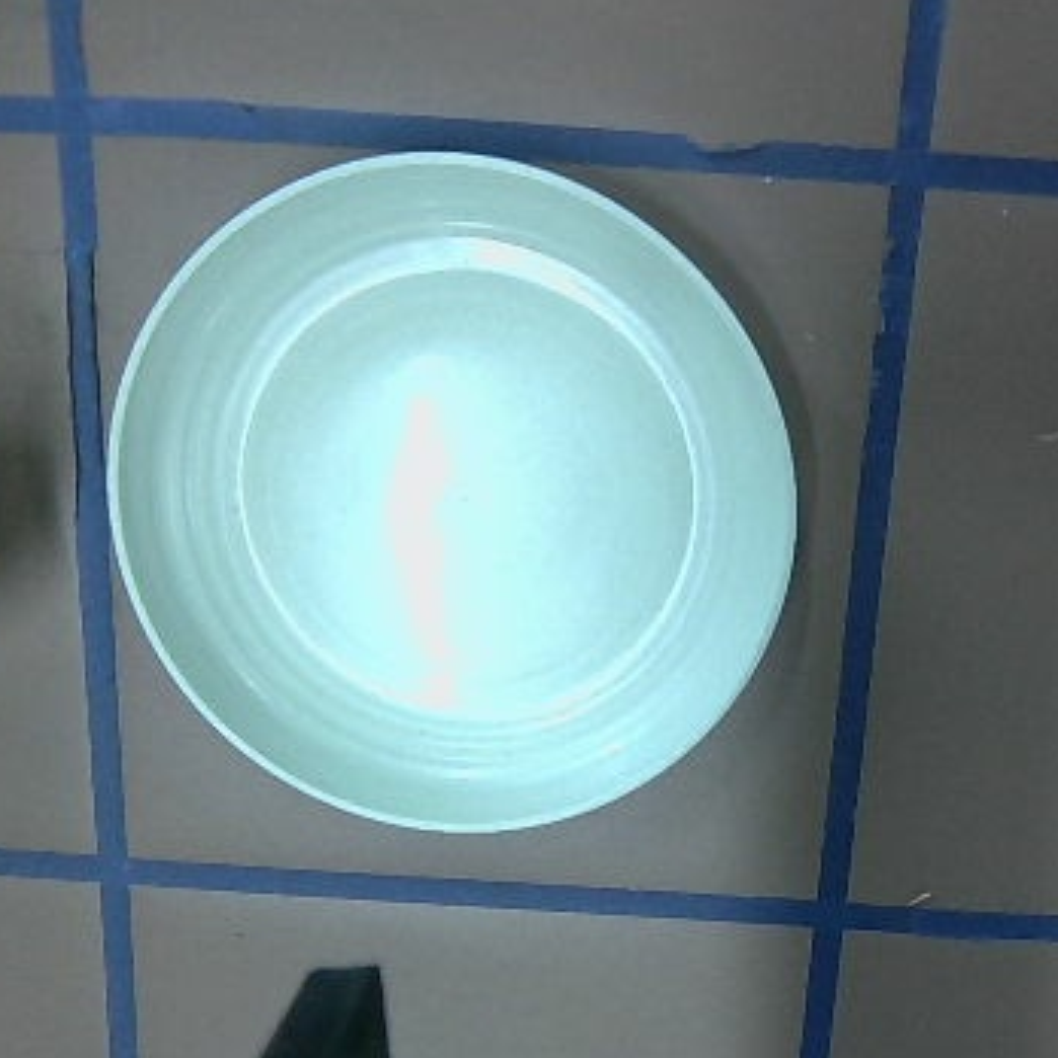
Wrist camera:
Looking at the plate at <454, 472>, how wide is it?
Probably around 19.7cm.
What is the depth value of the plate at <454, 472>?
Roughly 42.3cm.
